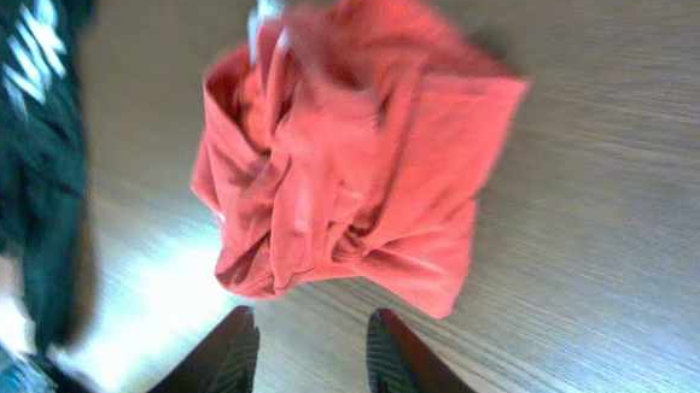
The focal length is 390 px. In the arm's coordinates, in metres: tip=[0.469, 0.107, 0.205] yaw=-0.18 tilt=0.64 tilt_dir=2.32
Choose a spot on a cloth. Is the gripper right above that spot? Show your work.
Cloth: pixel (355, 132)
Where the gripper would land: (458, 223)
Offset right in the picture ≈ -0.041 m
Offset up in the picture ≈ 0.056 m
Picture right, in the arm's axes = (cos(yaw), sin(yaw)) = (cos(-0.18), sin(-0.18)) = (0.984, -0.179)
Picture up, in the arm's axes = (-sin(yaw), cos(yaw)) = (0.179, 0.984)
Move = offset right * picture right + offset up * picture up = -0.041 * (0.984, -0.179) + 0.056 * (0.179, 0.984) = (-0.030, 0.062) m
Goal = tip + move = (0.469, 0.107) + (-0.030, 0.062) = (0.439, 0.169) m
Length of the move = sqrt((-0.030)^2 + 0.062^2) = 0.069 m
Lined up (within 0.02 m)? 0.069 >= 0.02, so no
